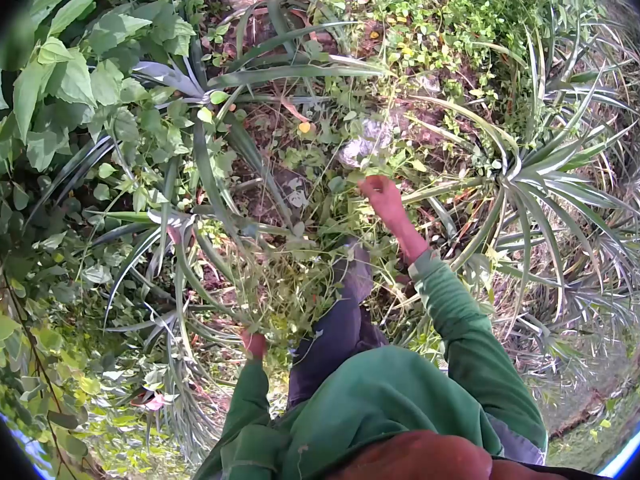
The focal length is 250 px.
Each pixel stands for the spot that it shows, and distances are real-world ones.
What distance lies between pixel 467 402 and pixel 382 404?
0.313ft

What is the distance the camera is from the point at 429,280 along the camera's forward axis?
16.10 inches

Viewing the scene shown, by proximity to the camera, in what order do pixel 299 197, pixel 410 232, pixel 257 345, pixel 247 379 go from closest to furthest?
pixel 410 232
pixel 247 379
pixel 257 345
pixel 299 197

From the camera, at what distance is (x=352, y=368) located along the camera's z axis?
0.858 feet

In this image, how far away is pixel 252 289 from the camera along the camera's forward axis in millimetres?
701

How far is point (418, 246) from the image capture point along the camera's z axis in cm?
44.5

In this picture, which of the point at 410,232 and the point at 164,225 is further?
the point at 164,225

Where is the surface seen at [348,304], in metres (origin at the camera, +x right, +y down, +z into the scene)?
(0.071, 0.163, 0.597)

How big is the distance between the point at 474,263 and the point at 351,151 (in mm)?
611

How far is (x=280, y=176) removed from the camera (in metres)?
0.883

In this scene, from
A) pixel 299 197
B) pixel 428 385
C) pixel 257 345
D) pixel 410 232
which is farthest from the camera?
pixel 299 197

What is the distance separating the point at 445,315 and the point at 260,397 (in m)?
0.452

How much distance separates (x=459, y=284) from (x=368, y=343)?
359mm

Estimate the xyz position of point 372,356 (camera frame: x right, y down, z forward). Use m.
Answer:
(0.062, 0.142, 0.271)

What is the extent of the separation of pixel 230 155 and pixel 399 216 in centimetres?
50.3

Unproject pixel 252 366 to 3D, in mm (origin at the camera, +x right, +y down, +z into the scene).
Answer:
(-169, 317, 540)

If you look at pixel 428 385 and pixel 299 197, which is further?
pixel 299 197

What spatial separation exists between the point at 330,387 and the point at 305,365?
0.346 metres

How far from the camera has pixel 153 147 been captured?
1.750 ft

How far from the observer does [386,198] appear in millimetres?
483

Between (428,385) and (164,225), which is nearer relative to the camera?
(428,385)

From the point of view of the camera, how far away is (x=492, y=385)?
0.197 metres

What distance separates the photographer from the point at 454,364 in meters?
0.295
